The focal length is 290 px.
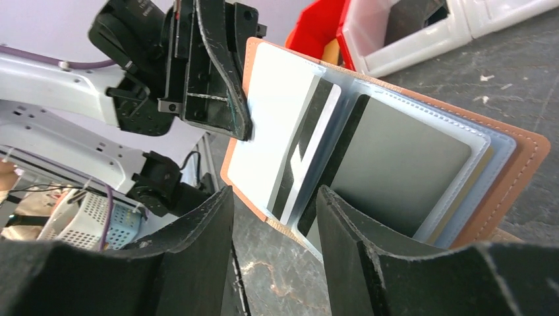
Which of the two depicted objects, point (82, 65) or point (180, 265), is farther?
point (82, 65)

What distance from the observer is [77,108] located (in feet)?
1.09

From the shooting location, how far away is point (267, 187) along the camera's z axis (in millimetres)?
170

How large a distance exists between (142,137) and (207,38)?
638 millimetres

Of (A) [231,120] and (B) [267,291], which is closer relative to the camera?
(A) [231,120]

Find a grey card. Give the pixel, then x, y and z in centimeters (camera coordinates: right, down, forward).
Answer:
(406,164), at (5.2, 0.2, 11.4)

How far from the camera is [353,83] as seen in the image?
0.13m

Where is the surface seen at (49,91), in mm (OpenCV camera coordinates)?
(-260, -77, 321)

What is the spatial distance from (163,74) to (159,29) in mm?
49

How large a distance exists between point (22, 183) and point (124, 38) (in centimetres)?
67.7

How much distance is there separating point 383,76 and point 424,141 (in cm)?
26.2

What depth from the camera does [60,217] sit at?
880mm

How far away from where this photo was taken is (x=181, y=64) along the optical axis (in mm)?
235

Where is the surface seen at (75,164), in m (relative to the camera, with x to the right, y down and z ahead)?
(-0.303, 0.009, 0.422)

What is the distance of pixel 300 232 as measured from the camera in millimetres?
156

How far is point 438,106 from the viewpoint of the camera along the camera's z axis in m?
0.11

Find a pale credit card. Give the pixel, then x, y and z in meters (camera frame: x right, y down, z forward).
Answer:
(277, 141), at (0.000, -0.010, 0.161)

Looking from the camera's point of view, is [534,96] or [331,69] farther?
[534,96]

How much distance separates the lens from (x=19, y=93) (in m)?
0.32
